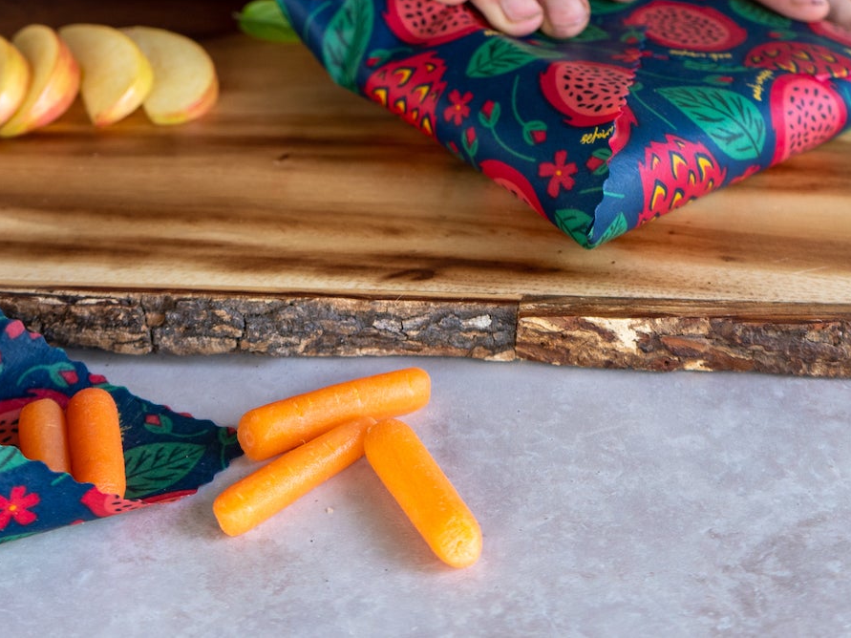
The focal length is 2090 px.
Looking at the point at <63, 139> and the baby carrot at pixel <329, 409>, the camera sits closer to the baby carrot at pixel <329, 409>.
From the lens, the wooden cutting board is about 67.3 cm away.
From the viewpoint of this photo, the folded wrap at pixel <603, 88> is 66.5 cm away.
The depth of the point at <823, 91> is 69.3 cm.
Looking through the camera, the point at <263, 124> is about 74.6 cm away.
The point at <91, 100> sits 74.8 cm from the camera.
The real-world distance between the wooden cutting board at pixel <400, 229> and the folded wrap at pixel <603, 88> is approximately 7.9 cm.
